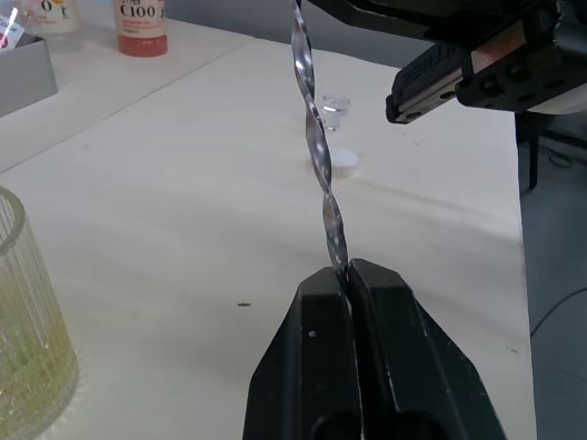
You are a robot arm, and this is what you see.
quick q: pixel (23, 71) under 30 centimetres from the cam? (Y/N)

N

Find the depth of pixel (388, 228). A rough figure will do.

roughly 32 centimetres

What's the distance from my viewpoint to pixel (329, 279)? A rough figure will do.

roughly 8 centimetres

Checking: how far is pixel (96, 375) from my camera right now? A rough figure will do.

roughly 21 centimetres

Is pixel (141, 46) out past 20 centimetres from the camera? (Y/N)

Y

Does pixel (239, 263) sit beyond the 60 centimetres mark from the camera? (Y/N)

N

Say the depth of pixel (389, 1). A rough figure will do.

roughly 12 centimetres

